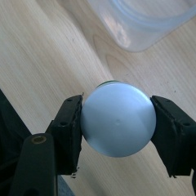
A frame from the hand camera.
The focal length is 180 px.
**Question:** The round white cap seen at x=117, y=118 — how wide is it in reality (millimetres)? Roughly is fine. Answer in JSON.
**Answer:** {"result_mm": 37}

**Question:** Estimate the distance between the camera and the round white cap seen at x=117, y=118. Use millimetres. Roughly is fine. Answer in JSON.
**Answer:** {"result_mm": 86}

